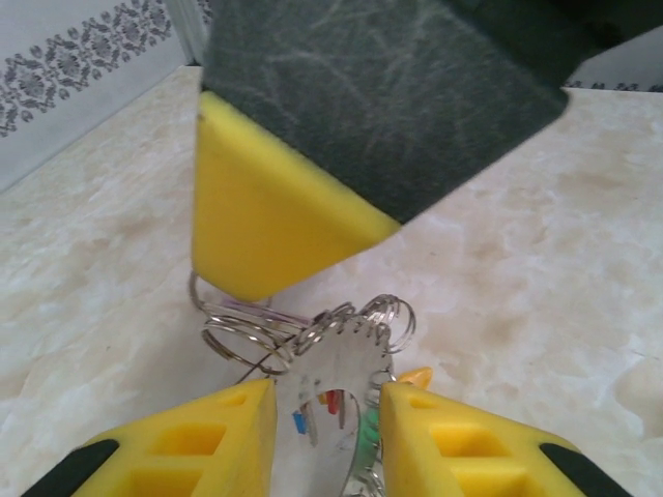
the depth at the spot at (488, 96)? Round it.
5 centimetres

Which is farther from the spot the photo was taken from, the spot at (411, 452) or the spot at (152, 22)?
the spot at (152, 22)

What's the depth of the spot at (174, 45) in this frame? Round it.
69 centimetres

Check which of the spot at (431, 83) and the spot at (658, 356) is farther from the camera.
the spot at (658, 356)

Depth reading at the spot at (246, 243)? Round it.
7 centimetres

